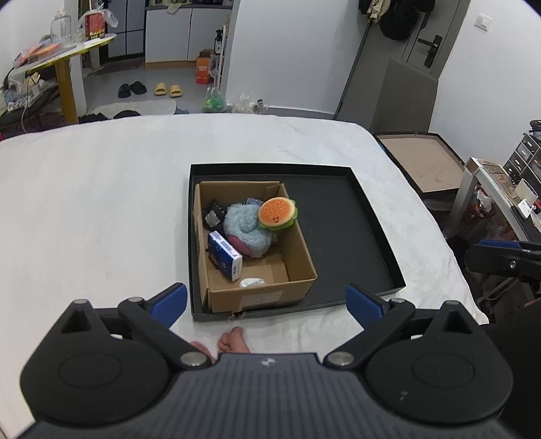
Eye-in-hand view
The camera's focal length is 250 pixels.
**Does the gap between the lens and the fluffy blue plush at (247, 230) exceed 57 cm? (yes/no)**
no

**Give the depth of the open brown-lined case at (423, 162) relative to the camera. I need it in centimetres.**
83.3

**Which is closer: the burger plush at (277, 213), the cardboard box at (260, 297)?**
cardboard box

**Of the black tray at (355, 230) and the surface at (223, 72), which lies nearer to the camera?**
black tray at (355, 230)

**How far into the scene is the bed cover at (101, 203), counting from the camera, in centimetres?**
45.8

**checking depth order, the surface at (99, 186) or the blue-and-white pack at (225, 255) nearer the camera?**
blue-and-white pack at (225, 255)

